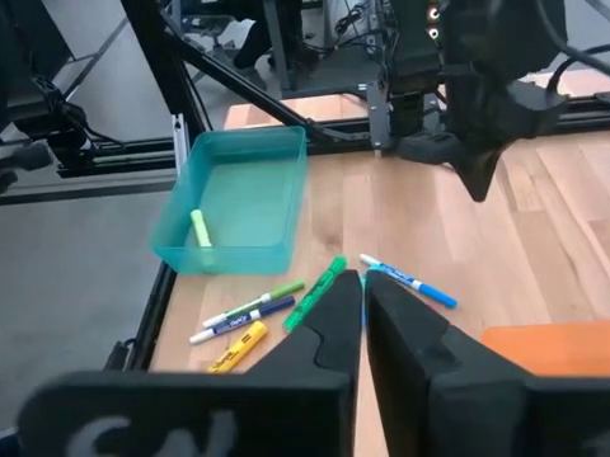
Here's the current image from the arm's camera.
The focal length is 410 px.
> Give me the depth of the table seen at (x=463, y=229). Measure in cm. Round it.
56 centimeters
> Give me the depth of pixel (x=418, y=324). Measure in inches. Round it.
3 inches
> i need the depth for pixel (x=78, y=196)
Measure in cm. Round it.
220 centimeters
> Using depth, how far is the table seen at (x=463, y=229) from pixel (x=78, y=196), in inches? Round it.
85 inches
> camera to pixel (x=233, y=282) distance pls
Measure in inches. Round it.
22 inches
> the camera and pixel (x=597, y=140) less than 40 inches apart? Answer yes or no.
Yes
